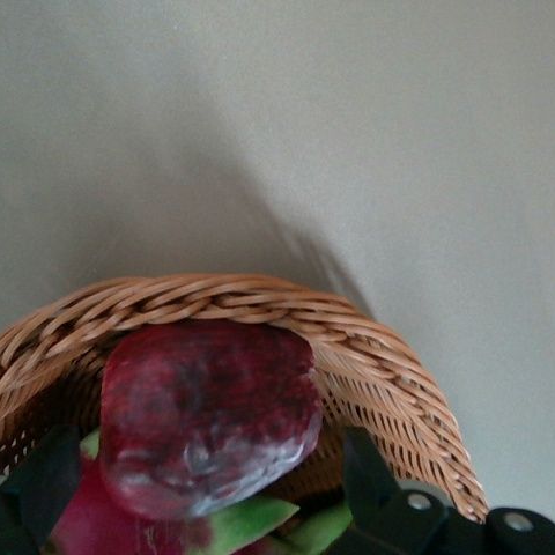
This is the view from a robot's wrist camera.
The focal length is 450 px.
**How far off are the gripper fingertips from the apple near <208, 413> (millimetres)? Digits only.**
23

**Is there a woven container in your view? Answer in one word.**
Yes

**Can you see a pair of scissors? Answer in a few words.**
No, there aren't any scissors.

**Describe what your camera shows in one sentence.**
A brown wicker basket holding a shiny dark red fruit that looks like an apple, with a pinkish-red item with green leaf-like tips beneath it, sits on a plain grey surface between black gripper fingers.

